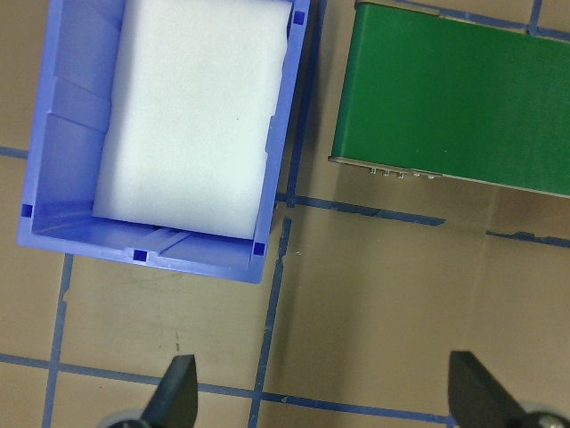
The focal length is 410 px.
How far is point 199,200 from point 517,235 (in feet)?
1.22

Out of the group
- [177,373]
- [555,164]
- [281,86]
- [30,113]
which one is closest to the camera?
[177,373]

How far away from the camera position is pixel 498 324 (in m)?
0.49

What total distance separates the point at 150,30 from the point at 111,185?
0.546 ft

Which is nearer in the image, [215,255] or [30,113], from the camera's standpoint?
[215,255]

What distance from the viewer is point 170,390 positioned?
11.7cm

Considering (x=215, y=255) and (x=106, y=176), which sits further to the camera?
(x=106, y=176)

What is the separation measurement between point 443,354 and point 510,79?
0.32m

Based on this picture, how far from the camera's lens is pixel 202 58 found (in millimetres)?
434

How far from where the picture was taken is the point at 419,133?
0.40 metres

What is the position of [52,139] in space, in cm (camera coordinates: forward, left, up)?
(34.6, 19.8, 6.3)

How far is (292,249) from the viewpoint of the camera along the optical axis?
0.48m

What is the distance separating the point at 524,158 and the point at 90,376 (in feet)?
1.76

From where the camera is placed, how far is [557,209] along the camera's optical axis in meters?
0.49

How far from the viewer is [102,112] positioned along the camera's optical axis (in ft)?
1.38

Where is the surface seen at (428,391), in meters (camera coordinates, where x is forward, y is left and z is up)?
(0.499, -0.170, -0.215)

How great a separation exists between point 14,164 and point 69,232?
0.551 feet

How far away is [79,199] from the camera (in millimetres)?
407

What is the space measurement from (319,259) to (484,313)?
209 millimetres

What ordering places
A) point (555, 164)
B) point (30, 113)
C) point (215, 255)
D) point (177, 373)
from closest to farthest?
1. point (177, 373)
2. point (215, 255)
3. point (555, 164)
4. point (30, 113)

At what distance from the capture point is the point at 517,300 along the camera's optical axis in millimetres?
494

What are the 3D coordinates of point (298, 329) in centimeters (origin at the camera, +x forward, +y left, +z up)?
(48.9, -1.2, -13.7)

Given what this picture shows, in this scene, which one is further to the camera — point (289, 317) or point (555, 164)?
point (289, 317)
